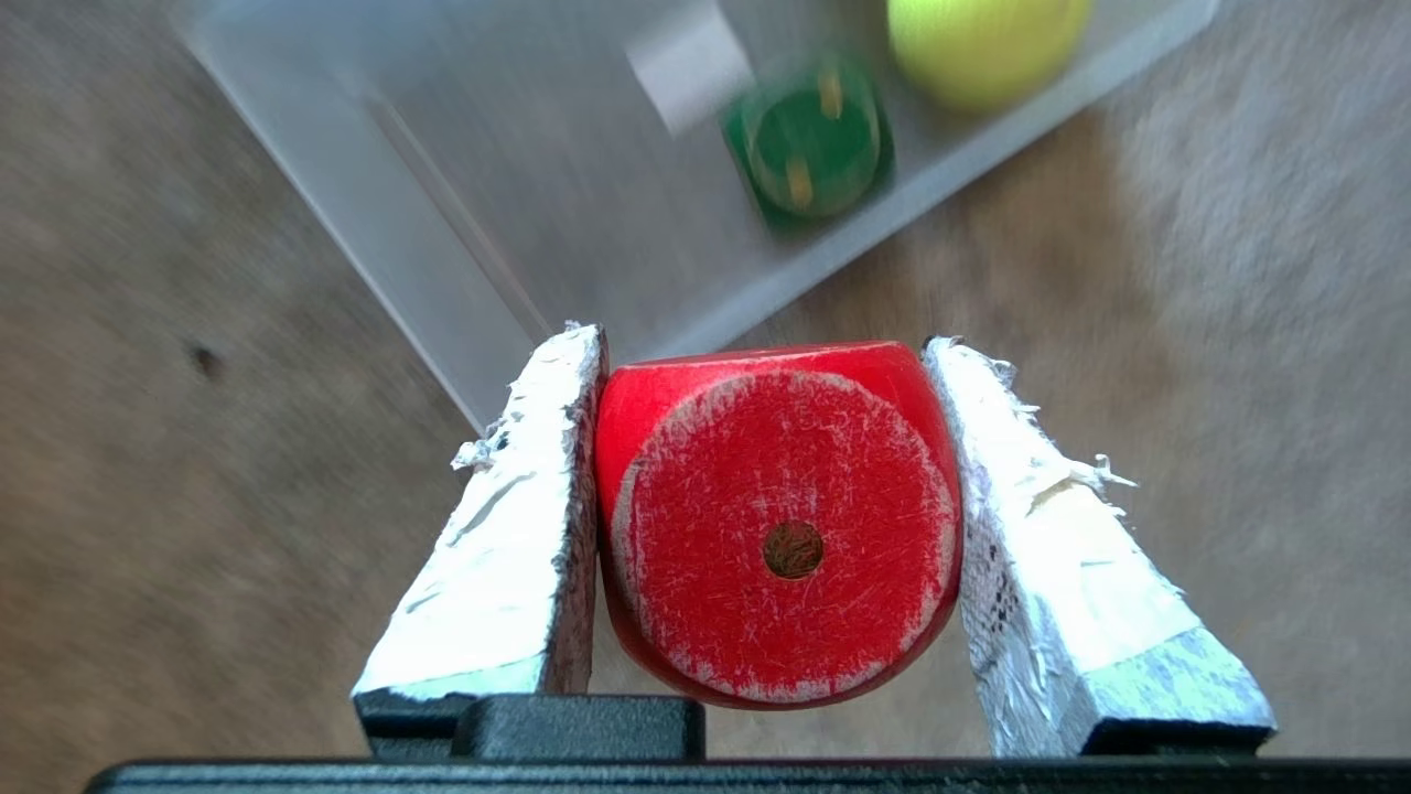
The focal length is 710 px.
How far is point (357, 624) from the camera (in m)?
0.339
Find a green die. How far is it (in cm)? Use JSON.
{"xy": [810, 145], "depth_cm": 25.3}
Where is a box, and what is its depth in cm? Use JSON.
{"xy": [440, 221], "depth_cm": 31.0}
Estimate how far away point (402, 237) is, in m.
0.298
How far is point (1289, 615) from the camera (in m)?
0.325
